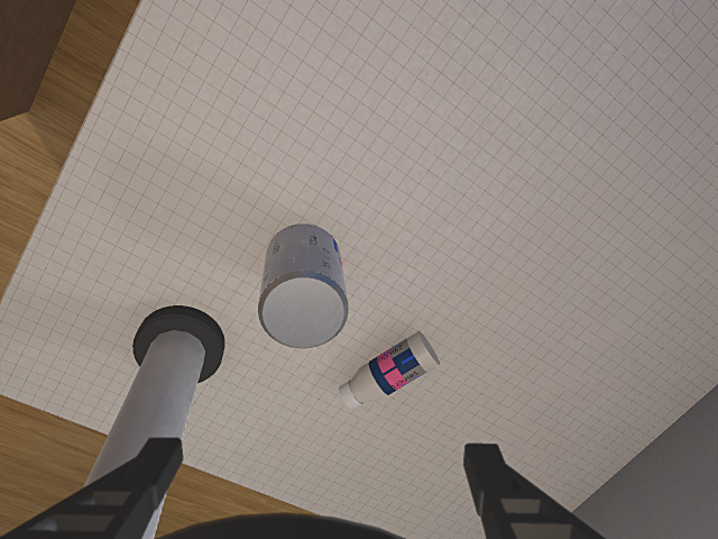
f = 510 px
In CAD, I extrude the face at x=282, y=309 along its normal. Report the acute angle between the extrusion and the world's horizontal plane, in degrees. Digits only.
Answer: 90
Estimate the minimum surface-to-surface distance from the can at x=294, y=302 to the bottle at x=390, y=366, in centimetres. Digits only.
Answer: 10.1
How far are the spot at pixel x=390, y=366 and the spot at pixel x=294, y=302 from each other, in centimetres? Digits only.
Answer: 17.4
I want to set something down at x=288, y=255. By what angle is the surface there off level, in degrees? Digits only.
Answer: 90
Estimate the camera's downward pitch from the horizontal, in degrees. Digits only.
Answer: 63
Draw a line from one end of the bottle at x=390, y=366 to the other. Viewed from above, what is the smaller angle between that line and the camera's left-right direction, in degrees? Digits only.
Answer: 34
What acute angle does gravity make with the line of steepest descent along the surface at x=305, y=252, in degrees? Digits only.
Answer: 0
